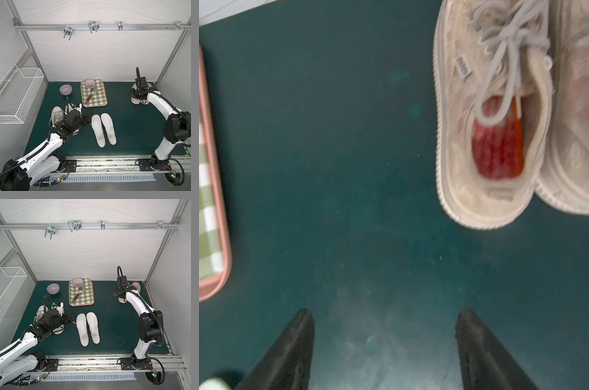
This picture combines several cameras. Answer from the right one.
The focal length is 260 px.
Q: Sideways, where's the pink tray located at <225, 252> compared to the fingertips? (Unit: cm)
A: 16.4 centimetres to the left.
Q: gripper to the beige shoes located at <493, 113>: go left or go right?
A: Right.
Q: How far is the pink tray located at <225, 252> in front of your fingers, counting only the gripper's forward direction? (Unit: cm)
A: 15.1 centimetres.
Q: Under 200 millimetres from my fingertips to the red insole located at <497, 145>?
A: Yep.
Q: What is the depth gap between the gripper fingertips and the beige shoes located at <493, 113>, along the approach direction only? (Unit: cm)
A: 12.3 centimetres.
